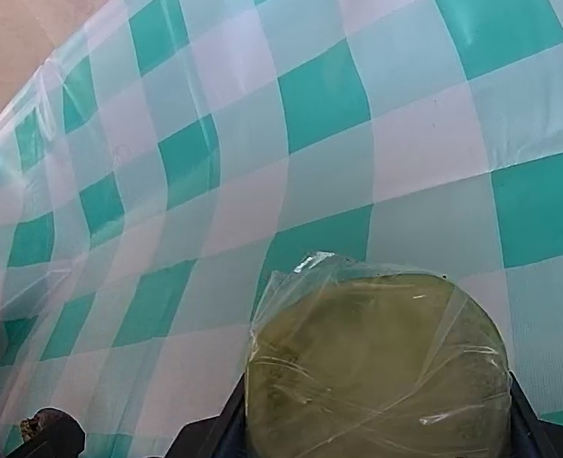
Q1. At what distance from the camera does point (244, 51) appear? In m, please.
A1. 0.297 m.

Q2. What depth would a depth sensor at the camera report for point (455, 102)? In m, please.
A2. 0.212 m.

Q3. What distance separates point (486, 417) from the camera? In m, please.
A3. 0.085 m.

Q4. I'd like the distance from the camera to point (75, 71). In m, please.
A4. 0.387 m.

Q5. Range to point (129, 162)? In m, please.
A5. 0.365 m.

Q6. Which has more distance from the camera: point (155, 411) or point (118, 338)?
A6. Point (118, 338).

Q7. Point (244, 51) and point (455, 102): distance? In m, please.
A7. 0.151 m.

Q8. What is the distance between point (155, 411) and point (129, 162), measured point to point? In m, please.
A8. 0.226 m.

